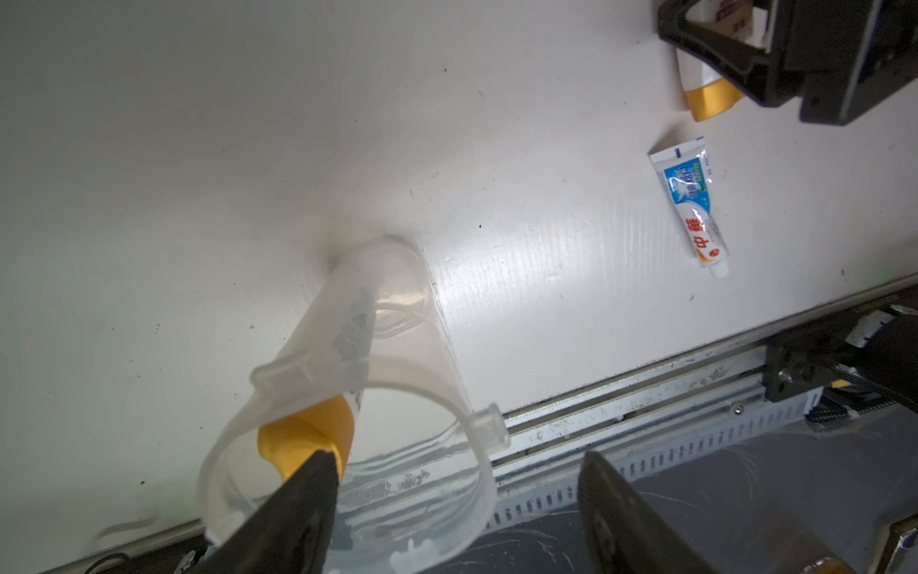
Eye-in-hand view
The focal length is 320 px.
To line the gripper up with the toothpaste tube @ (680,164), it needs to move 6 inches right.
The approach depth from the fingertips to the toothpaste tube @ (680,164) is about 6 inches.
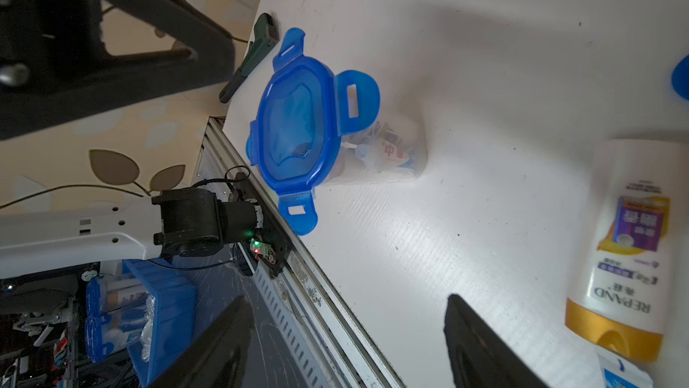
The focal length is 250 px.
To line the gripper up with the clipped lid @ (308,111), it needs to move 1 inch left.
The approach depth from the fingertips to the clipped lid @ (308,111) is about 4 inches.
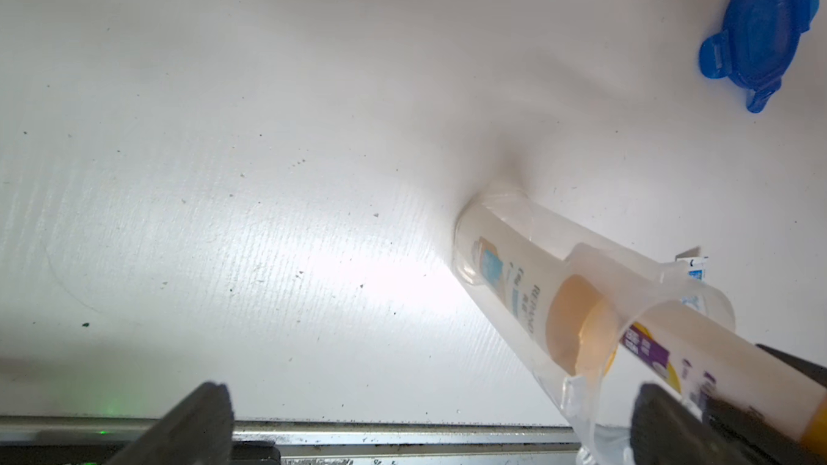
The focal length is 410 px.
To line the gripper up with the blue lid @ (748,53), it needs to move 10 inches right.
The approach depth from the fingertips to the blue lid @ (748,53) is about 11 inches.
